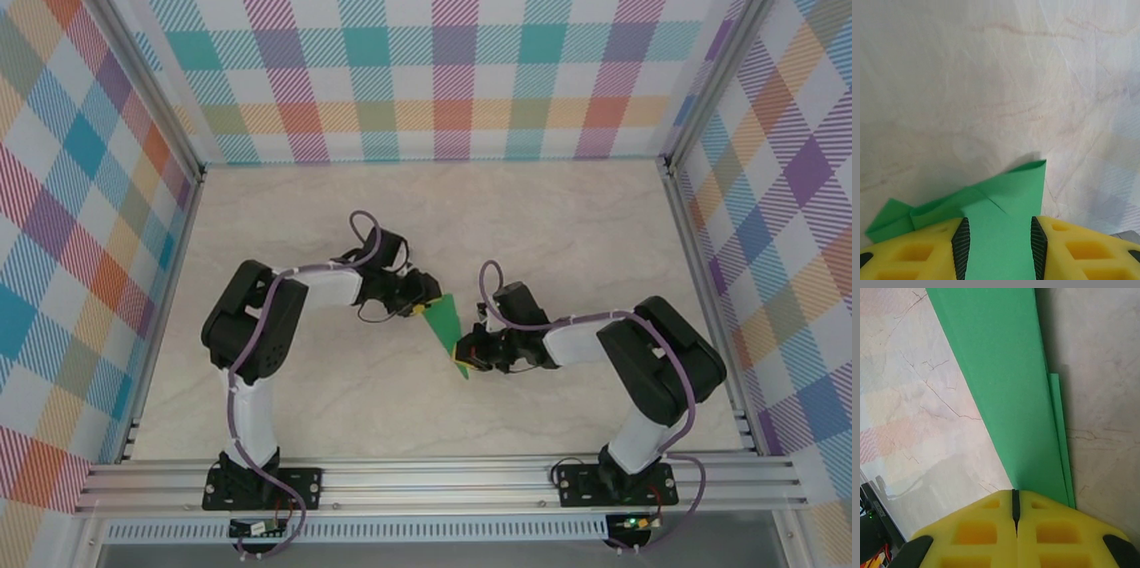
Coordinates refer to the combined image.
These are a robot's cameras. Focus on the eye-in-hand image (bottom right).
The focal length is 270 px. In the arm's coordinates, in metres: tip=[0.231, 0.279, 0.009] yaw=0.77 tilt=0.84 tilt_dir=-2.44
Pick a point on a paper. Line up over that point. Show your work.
Paper: at (989, 341)
Spot straight below the gripper: (1025, 500)
Error right in the image ~ -0.009 m
Error up in the image ~ 0.055 m
Image right, in the arm's axes = (cos(yaw), sin(yaw)) = (cos(0.77), sin(0.77)) = (0.718, 0.696)
Image up, in the arm's axes = (-sin(yaw), cos(yaw)) = (-0.696, 0.718)
Move = error right * image right + error up * image up = -0.009 * (0.718, 0.696) + 0.055 * (-0.696, 0.718) = (-0.045, 0.033) m
New position = tip + move = (0.231, 0.279) + (-0.045, 0.033) = (0.186, 0.312) m
Length of the move = sqrt((-0.045)**2 + 0.033**2) = 0.056 m
Already lined up (within 0.02 m)? 0.056 >= 0.02, so no
